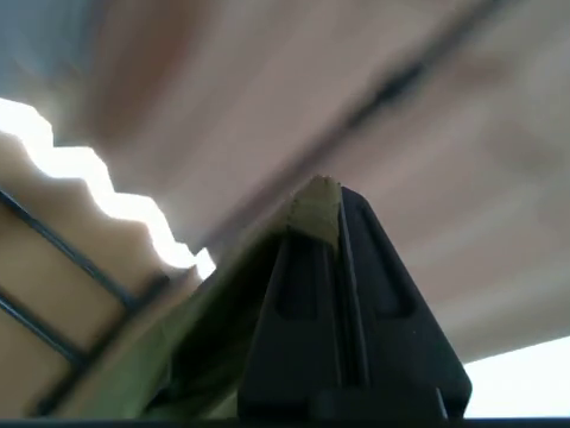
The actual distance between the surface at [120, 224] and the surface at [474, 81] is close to 84 cm.
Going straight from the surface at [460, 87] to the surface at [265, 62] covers 36 cm.
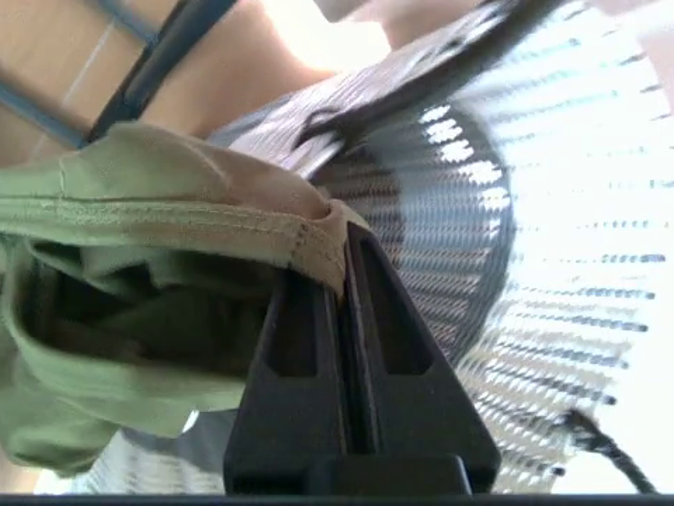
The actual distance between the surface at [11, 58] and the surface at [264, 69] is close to 32 cm.
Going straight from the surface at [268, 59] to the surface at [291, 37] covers 5 cm.
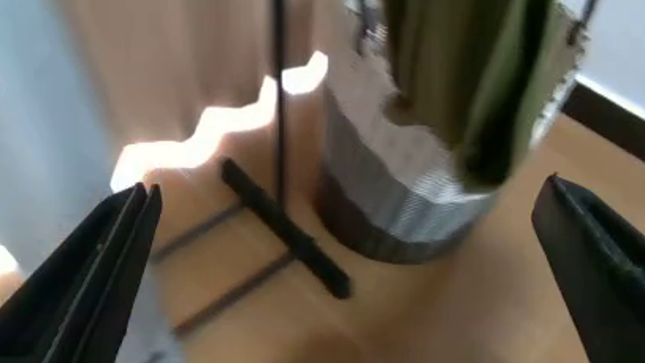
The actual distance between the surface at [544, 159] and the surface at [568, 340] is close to 46 cm.
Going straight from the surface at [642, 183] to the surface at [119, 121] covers 115 cm.
